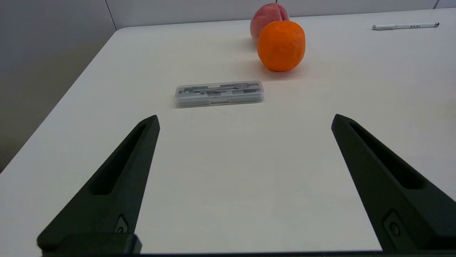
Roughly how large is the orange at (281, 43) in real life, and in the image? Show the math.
Physical size ~ 7.5 cm
Edges: (281, 20), (281, 71)
Size in the image = 71 - 20 = 51 px
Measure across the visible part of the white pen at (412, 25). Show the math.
Physical size ~ 14.6 cm
Edges: (372, 27), (438, 24)
Size in the image = sqrt((438 - 372)**2 + (27 - 24)**2) = 66 px
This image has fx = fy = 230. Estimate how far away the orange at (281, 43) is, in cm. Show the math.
Distance from the camera = focal length * physical size / size in the image = 230 * 7.5 / 51 = 33.8 cm
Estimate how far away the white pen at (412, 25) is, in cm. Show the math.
Distance from the camera = focal length * physical size / size in the image = 230 * 14.6 / 66 = 50.9 cm
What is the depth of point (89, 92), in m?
0.366
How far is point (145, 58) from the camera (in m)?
0.444
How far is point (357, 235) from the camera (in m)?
0.191
